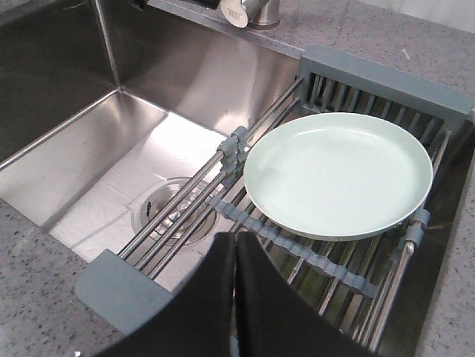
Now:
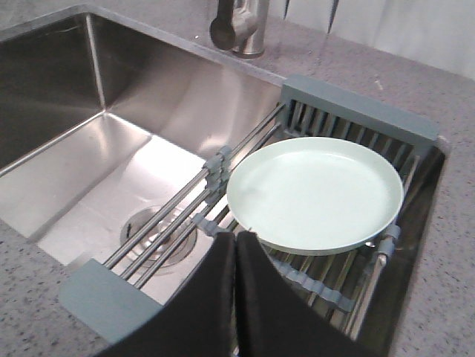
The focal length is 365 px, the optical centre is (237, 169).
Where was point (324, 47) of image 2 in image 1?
[347, 13]
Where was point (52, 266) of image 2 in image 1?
[67, 257]
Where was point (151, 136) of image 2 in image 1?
[167, 113]
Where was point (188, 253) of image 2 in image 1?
[208, 232]
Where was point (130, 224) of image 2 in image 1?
[149, 202]
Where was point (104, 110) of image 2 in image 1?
[118, 87]
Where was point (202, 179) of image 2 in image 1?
[218, 161]
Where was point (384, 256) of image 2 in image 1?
[411, 244]
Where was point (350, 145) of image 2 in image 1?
[375, 121]
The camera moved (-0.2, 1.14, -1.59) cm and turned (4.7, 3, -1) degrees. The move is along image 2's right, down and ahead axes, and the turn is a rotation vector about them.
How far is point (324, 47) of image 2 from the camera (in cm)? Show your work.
Same point in image 1: (347, 13)
Lens distortion: small
Corrected for the turn = (347, 13) rotated by (-4.7, -3, 1) degrees = (326, 51)
Shift in y = 51 - 47 = 4 px, too small to triangulate
Depth by eye ~ 57.7 cm
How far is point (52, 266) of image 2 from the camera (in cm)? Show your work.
Same point in image 1: (67, 257)
Lens distortion: small
Corrected for the turn = (67, 257) rotated by (-4.7, -3, 1) degrees = (37, 289)
Shift in y = 289 - 266 = 23 px
Pixels from centre = 289 - 169 = 120 px
Depth = (focal length * move down - pixels from centre * move ahead) / shift = (365 * 1.14 - 120 * (-1.59)) / 23 = (416.1 - (-190.8)) / 23 = 606.9 / 23 = 26.4 cm
